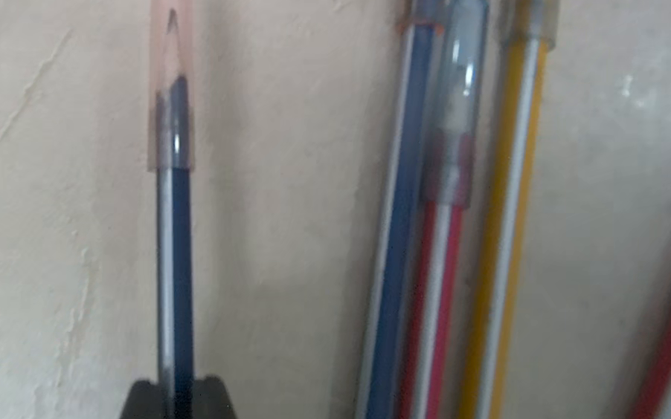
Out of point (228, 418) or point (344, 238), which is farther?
point (344, 238)

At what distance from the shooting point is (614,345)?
13.2 centimetres

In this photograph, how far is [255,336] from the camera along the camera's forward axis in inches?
4.81

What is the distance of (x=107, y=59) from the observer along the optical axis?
0.122m

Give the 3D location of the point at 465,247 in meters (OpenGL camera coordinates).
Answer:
(0.027, -0.007, -0.129)

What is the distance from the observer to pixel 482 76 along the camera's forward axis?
13.3 cm

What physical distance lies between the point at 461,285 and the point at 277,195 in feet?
0.144

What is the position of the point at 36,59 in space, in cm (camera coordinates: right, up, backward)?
(-8.1, 3.8, -12.0)

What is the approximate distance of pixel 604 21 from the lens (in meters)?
0.138

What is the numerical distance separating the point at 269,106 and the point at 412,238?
0.142 feet

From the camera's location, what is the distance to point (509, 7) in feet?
0.437

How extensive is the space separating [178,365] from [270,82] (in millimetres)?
67

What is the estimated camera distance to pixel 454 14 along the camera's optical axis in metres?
0.128

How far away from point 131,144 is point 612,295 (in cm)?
11.1

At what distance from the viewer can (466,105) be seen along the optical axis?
12.5 centimetres

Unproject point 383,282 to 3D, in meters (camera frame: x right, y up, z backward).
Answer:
(0.009, -0.014, -0.120)

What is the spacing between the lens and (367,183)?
12.8 cm

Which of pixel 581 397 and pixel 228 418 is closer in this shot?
pixel 228 418

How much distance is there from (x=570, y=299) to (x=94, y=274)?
0.351ft

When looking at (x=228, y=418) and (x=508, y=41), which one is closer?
(x=228, y=418)
